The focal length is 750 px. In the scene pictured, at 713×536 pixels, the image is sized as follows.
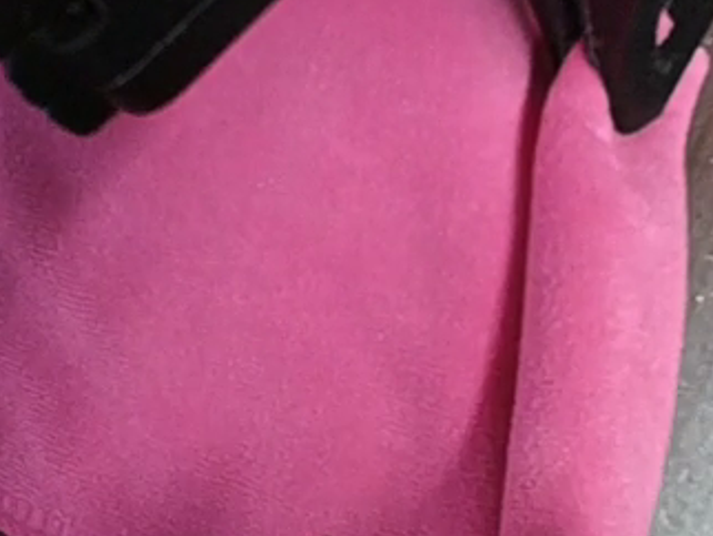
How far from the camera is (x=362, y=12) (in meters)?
0.151

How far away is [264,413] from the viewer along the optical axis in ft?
0.460

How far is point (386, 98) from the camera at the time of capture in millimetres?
148

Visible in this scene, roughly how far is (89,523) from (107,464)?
1.4cm

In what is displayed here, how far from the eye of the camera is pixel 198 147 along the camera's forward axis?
0.151 metres

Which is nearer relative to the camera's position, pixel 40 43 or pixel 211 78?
pixel 40 43

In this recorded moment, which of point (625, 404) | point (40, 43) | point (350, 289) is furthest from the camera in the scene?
point (350, 289)

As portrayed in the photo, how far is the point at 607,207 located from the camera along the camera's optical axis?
131mm

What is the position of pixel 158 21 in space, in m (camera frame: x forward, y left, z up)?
(0.059, 0.017, 0.020)

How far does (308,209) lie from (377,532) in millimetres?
63

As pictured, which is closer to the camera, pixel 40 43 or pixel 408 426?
pixel 40 43

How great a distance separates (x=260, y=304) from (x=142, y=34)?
0.089 meters

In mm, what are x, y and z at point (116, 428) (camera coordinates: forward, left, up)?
(143, 49, -32)

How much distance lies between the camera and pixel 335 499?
13.6 cm

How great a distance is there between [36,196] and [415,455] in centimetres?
9.6

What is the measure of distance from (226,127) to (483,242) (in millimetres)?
58

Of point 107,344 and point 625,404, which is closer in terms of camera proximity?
point 625,404

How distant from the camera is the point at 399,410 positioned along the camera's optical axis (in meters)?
0.137

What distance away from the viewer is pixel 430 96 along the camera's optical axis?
0.146 m

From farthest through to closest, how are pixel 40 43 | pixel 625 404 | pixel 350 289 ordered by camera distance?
pixel 350 289, pixel 625 404, pixel 40 43

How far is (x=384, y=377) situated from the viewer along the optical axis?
0.455 ft

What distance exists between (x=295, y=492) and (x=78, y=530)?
1.88 inches

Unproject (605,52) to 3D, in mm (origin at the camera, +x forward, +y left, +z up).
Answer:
(122, -44, 38)
